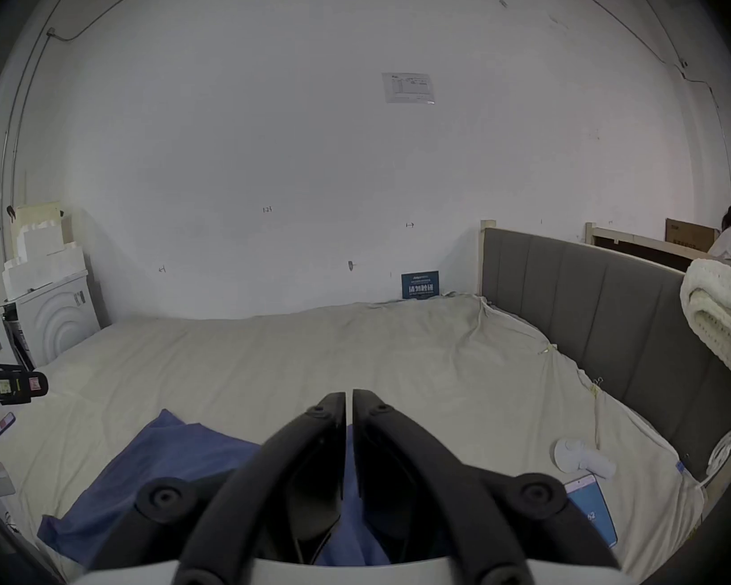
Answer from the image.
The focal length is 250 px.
Input: Which of the two, pixel <244, 184> or pixel <146, 380>, is further from the camera?
Output: pixel <244, 184>
Input: What depth would a depth sensor at the camera report for pixel <437, 390>?
Output: ~536mm
Input: What's the 3D distance pixel <533, 461> to pixel <420, 357>?
Output: ~401mm
Input: How far is pixel <502, 192> from me, looking through this camera?
Output: ~1059mm
Input: whats closer to the camera pixel <420, 357> or pixel <533, 461>
Output: pixel <533, 461>
